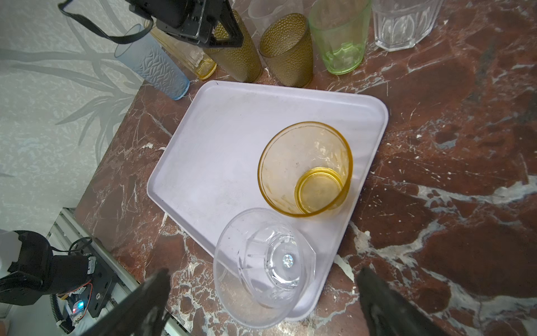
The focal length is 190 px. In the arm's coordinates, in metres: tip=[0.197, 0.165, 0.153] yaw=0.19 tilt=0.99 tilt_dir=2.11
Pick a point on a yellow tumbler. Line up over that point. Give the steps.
Yellow tumbler: at (305, 168)
Going straight down, the gripper lands at: (322, 271)
Gap right in the picture: about -0.005 m
Gap up in the picture: about 0.112 m
Picture right, in the arm's axes = (cos(yaw), sin(yaw)) = (cos(0.19), sin(0.19)) = (0.982, 0.189)
Picture up, in the arm's axes = (-sin(yaw), cos(yaw)) = (-0.189, 0.982)
Move = gap right * picture right + gap up * picture up = -0.005 * (0.982, 0.189) + 0.112 * (-0.189, 0.982) = (-0.026, 0.109) m
Target = tip + move = (0.197, 0.165) + (-0.026, 0.109) = (0.171, 0.274) m
Distance to move = sqrt((-0.026)^2 + 0.109^2) = 0.112 m
Lined up already (within 0.02 m)? 0.112 >= 0.02, so no
